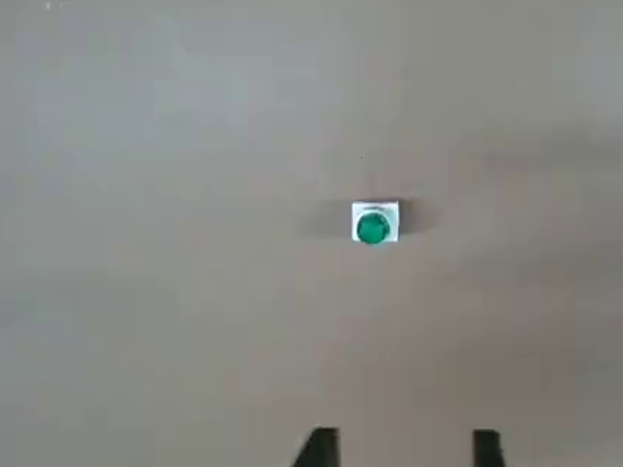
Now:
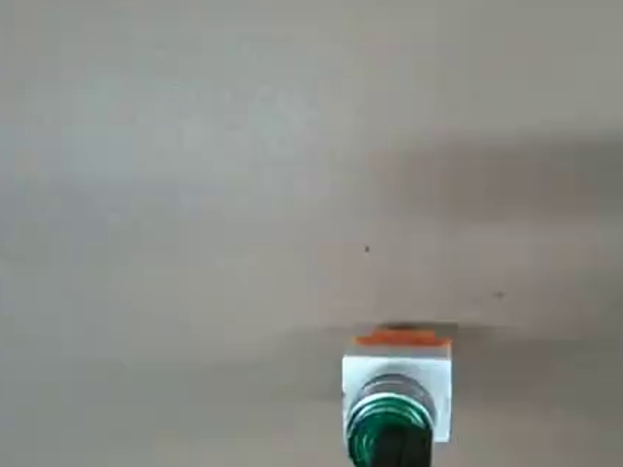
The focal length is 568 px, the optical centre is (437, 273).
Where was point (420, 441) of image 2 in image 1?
on the gripper
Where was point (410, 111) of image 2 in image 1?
[381, 98]
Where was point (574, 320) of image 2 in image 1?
[457, 196]
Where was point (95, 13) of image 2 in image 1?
[236, 52]
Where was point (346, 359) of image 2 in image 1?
[354, 203]
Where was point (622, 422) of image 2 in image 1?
[481, 247]
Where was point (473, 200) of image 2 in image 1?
[409, 140]
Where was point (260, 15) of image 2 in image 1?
[312, 54]
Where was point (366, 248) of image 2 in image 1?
[360, 162]
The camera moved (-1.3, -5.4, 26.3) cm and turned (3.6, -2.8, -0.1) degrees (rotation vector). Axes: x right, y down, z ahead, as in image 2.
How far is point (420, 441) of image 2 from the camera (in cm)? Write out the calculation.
Match in image 1: it moves with the camera, so can't triangulate
Depth: about 14.0 cm
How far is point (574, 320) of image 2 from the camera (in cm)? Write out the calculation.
Match in image 1: (457, 196)
Lens distortion: small
Without the rotation = (457, 196) rotated by (-3.6, 2.8, 0.1) degrees = (485, 232)
Shift in x = 485 - 574 = -89 px
Pixels from centre = 485 - 437 = 48 px
Depth = (focal length * move right - pixels from centre * move ahead) / shift = (568 * (-1.3) - 48 * 26.3) / (-89) = (-738.4 - 1262.4) / (-89) = -2000.8 / (-89) = 22.5 cm
